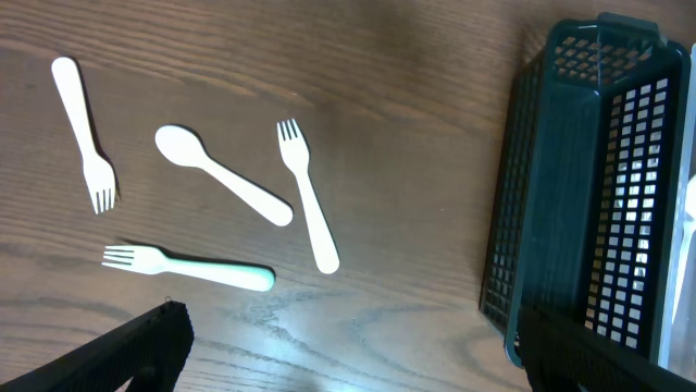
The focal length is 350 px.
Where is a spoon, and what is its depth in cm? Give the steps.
Pixel: (179, 145)
Endpoints: (157, 130), (291, 220)
Size in the image = √((291 - 157)² + (220 - 130)²) = 161 px
Physical size ≈ 16.1 cm
Distance from the camera = focal length · physical size / size in the image = 350 · 16.1 / 161 = 35.0 cm
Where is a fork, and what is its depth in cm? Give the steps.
Pixel: (98, 170)
Endpoints: (63, 57), (109, 208)
Size in the image = √((109 - 63)² + (208 - 57)²) = 158 px
Physical size ≈ 15.6 cm
Distance from the camera = focal length · physical size / size in the image = 350 · 15.6 / 158 = 34.6 cm
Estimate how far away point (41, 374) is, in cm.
5.7
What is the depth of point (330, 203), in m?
0.361
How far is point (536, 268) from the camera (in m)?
0.369
